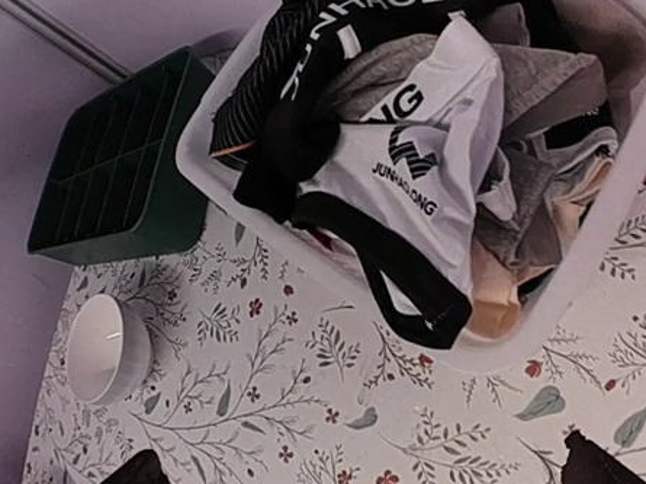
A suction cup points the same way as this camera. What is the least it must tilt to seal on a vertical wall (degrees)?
50 deg
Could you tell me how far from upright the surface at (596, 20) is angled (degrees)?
46 deg
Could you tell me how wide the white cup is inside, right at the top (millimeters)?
112 mm
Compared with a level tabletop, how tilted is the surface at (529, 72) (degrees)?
31 deg
